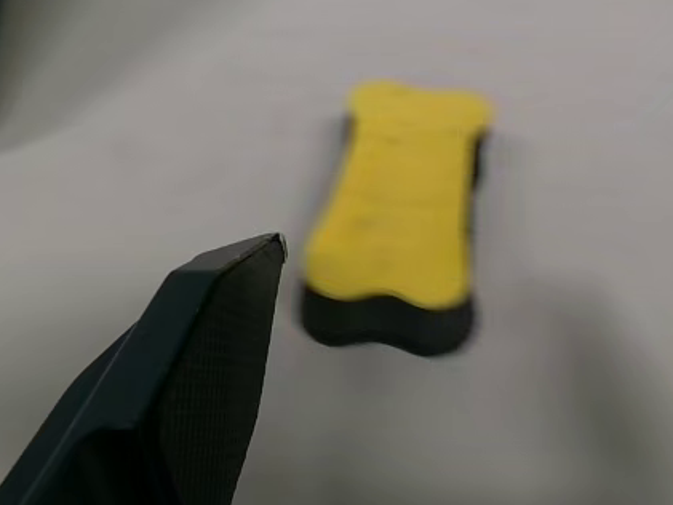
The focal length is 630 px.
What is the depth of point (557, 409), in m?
0.120
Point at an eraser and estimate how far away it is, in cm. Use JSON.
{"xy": [397, 213], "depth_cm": 13.3}
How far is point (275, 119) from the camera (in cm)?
17.3
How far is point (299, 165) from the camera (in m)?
0.162
